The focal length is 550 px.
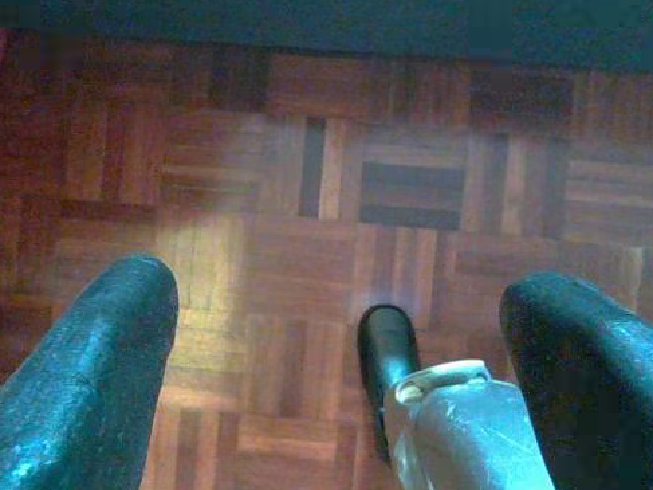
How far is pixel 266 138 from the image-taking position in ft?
2.247

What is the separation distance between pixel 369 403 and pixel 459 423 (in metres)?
0.425

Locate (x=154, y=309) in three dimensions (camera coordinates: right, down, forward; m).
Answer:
(-0.028, 0.010, 0.085)

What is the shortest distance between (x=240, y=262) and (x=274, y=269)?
0.044 metres

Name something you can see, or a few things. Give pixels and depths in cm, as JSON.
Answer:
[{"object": "floor", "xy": [270, 168], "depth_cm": 68.4}]

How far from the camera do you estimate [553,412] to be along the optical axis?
8.7 centimetres

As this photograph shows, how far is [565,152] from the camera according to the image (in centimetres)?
69.1

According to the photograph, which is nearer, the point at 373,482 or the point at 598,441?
the point at 598,441

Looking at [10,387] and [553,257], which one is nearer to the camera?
[10,387]

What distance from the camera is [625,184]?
0.692m

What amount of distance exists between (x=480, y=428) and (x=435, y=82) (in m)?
0.529

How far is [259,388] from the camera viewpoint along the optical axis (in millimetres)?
676

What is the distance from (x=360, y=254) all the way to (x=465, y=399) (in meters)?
0.396

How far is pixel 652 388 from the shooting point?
0.066 meters

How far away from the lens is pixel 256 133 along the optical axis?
685mm

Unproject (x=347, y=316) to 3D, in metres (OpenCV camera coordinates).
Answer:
(0.025, 0.090, 0.680)

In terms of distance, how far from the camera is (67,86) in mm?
684
